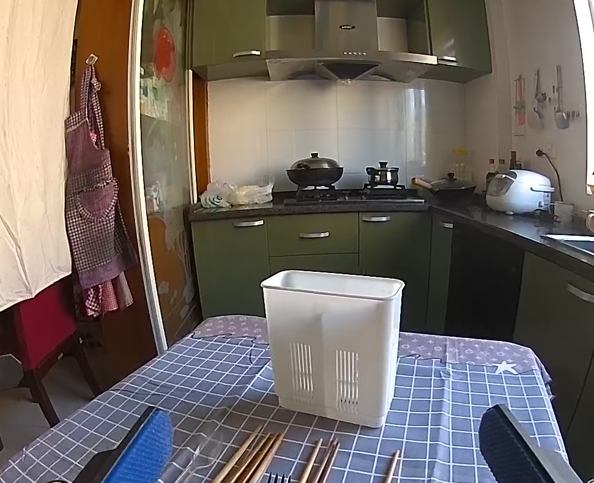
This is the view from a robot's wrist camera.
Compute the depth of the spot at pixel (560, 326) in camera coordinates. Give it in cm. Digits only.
82.5
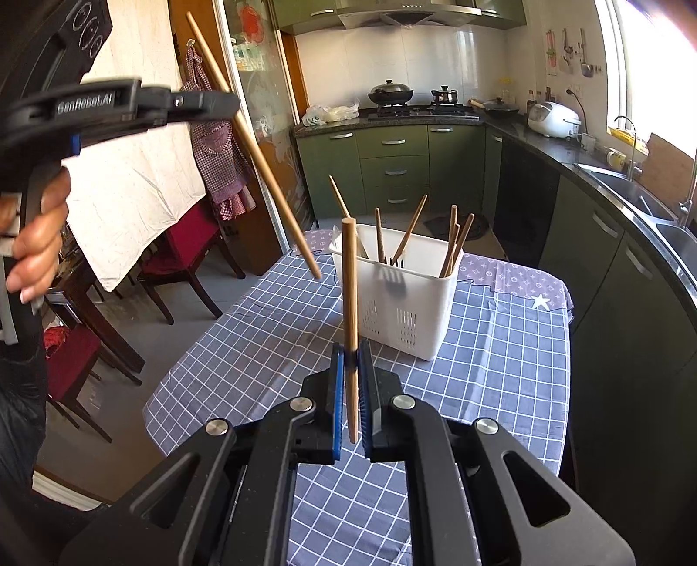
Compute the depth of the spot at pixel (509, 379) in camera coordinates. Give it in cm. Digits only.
29.3
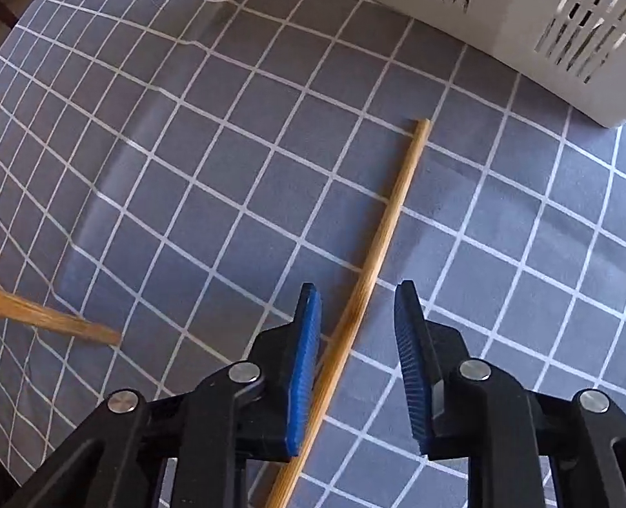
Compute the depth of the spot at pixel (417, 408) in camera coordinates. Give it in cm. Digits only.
8.2
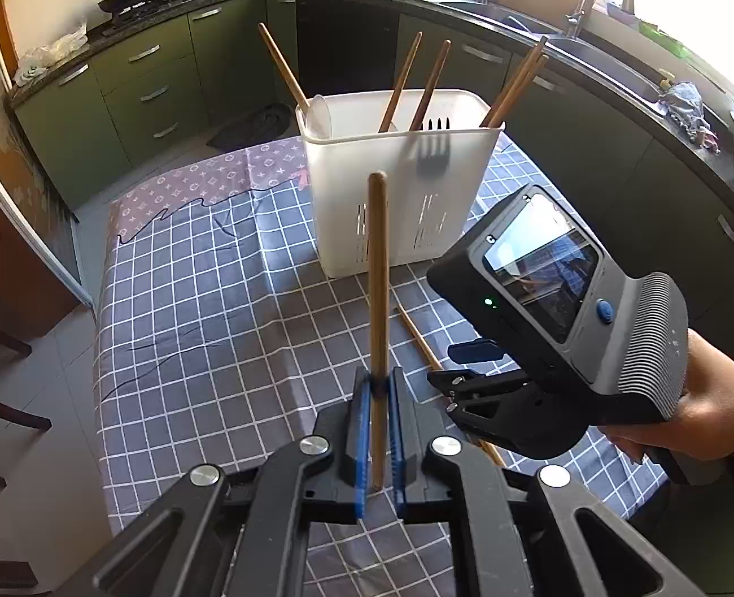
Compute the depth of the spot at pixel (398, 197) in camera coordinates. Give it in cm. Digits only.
24.8
